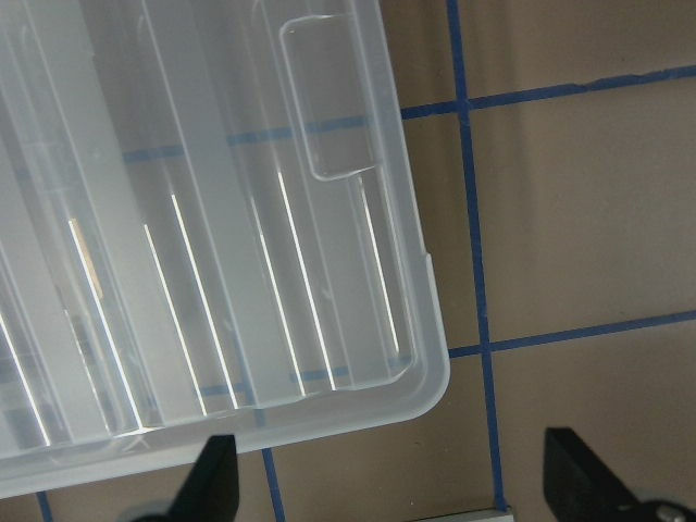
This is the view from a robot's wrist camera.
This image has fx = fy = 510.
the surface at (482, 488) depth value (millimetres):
553
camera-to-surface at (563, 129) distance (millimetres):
469
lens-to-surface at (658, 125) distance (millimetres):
471
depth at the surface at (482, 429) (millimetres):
536
